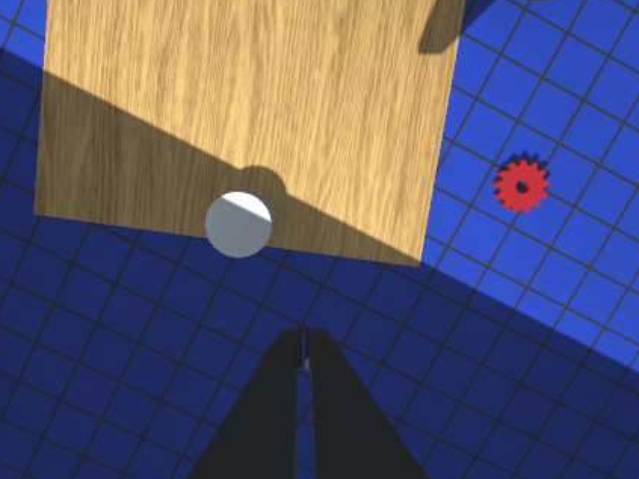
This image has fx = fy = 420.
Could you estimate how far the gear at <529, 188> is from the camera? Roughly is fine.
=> 272 millimetres
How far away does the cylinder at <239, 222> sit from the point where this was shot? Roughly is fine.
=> 263 millimetres
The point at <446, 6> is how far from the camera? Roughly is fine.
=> 255 millimetres
